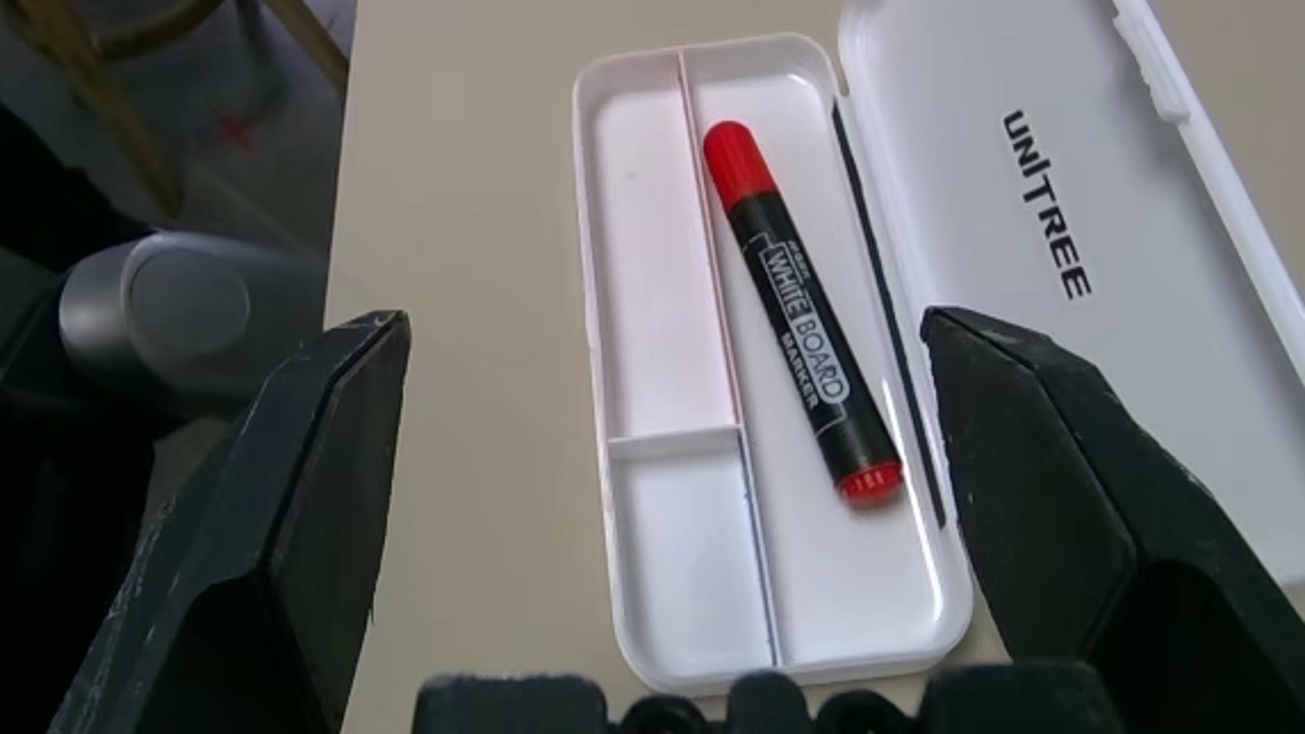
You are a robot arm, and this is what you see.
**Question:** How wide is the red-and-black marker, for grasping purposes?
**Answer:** 1.6 cm

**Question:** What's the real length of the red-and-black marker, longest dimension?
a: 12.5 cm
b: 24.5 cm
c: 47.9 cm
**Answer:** a

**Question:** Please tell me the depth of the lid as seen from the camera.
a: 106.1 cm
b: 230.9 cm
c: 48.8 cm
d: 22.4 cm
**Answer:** d

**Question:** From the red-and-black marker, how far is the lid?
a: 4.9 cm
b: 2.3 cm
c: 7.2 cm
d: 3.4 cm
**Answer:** c

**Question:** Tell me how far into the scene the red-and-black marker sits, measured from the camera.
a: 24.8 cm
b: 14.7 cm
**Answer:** a

